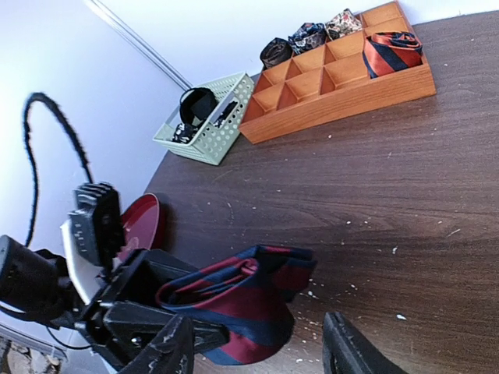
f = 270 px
Question: Aligning with the tray near (323, 86). Lateral correction? Vertical correction?
Answer: Right: 113 mm and up: 77 mm.

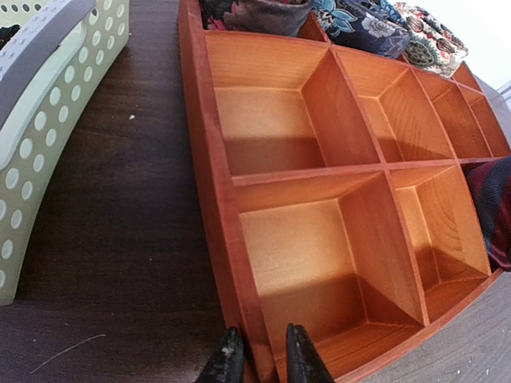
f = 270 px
Question: Aligning with the orange compartmented tray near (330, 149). Lateral correction? Vertical correction?
Answer: Right: 40 mm and up: 46 mm.

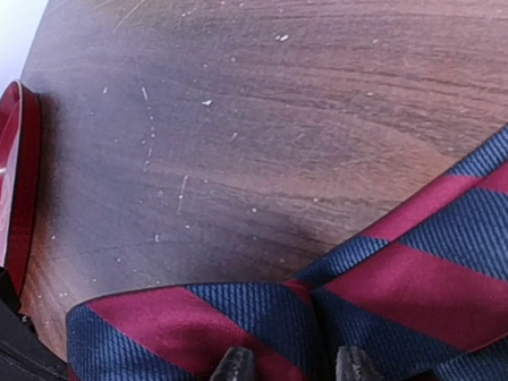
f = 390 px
Question: Aligning with the striped fabric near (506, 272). Lateral correction? Vertical correction?
Answer: Right: 50 mm and up: 30 mm.

